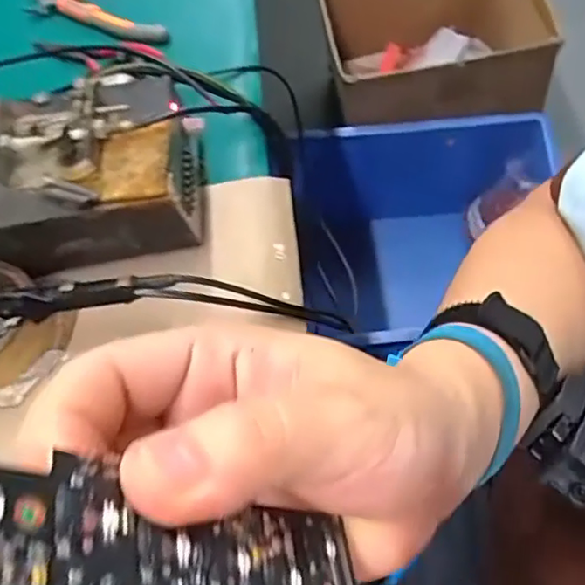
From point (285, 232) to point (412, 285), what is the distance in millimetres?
933

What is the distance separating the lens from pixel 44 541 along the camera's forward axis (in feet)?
0.405

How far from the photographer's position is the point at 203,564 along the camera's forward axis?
0.486 feet

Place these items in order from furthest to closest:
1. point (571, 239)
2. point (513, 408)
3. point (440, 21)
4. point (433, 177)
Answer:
point (440, 21), point (433, 177), point (571, 239), point (513, 408)

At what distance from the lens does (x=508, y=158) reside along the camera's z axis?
108.3 centimetres

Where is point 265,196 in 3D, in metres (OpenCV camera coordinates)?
(-0.017, -0.077, 0.486)

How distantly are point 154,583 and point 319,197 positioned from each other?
1.133m

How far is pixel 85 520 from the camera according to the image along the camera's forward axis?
133 millimetres

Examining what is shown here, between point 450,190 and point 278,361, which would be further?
point 450,190

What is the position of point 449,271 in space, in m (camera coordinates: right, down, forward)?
(0.367, -0.049, 1.333)

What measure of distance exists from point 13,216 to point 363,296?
996mm

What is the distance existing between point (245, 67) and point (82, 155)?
18.3 centimetres

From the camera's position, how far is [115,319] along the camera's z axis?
1.530 feet

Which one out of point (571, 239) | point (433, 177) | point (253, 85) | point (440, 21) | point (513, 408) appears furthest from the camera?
point (440, 21)

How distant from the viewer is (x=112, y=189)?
42.0 centimetres

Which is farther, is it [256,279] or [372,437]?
[256,279]

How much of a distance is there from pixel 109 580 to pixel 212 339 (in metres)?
0.077

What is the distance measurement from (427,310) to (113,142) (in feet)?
3.438

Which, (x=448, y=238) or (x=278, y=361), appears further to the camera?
(x=448, y=238)

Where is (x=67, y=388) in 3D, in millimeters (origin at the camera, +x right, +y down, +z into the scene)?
(-53, 23, 160)

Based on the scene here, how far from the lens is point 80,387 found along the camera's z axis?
16.3 centimetres

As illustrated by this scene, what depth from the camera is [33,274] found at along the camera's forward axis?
1.596ft

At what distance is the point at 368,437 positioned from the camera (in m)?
0.168
